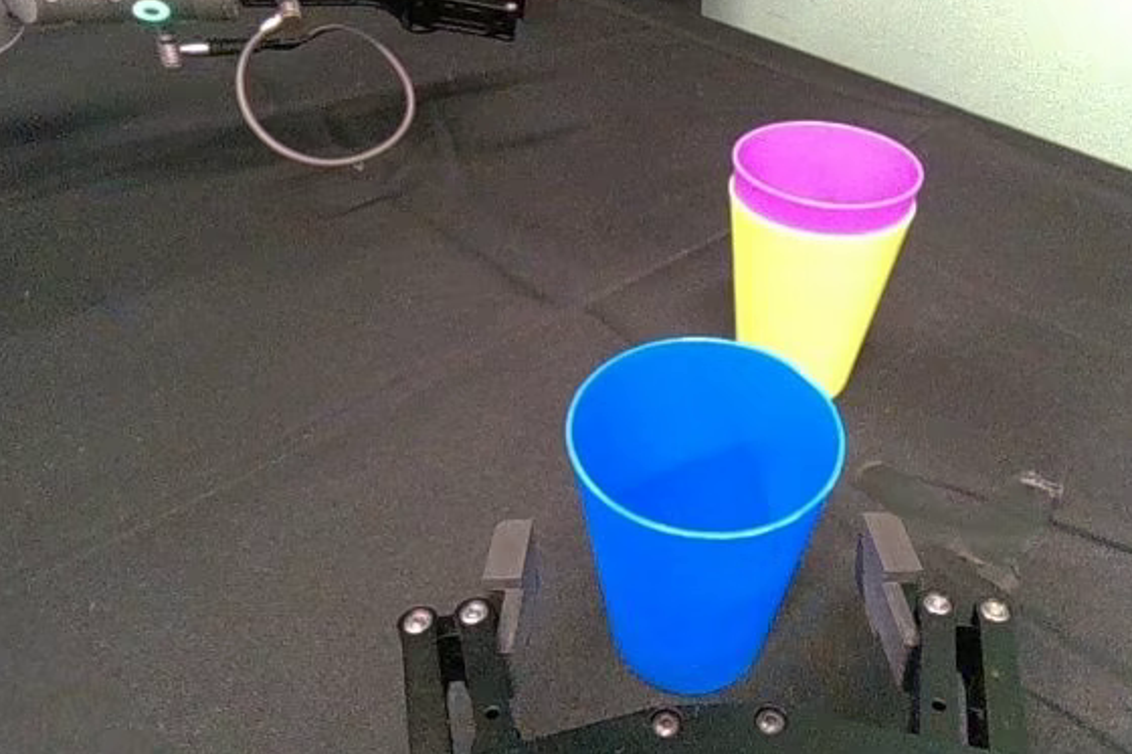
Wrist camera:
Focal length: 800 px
the blue cup at pixel column 704, row 443 width (real) = 5.6 centimetres.
the blue cup at pixel column 704, row 443 or the yellow-green cup at pixel column 815, row 302 in front = The blue cup.
the blue cup at pixel column 704, row 443 max extent = 8.6 centimetres.
the blue cup at pixel column 704, row 443 → the yellow-green cup at pixel column 815, row 302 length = 7.2 centimetres.
